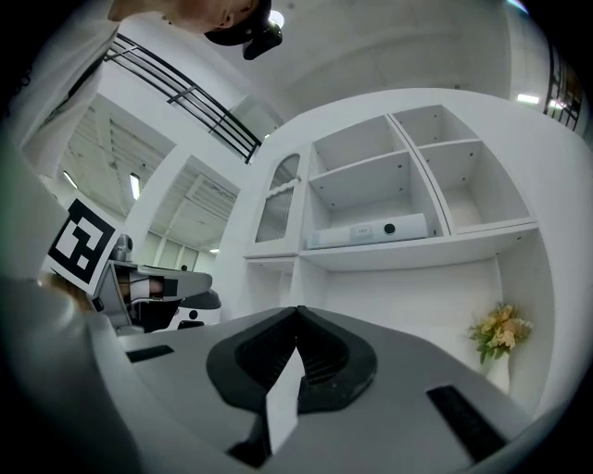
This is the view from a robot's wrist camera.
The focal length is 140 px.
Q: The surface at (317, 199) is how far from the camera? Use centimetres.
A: 59.1
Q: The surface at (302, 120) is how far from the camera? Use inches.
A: 65.1
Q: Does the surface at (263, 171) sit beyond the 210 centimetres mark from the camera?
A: no
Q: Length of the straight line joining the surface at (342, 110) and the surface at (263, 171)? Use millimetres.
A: 1134
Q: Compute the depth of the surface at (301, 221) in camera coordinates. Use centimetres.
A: 46.7
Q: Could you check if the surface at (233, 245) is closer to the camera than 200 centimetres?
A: yes
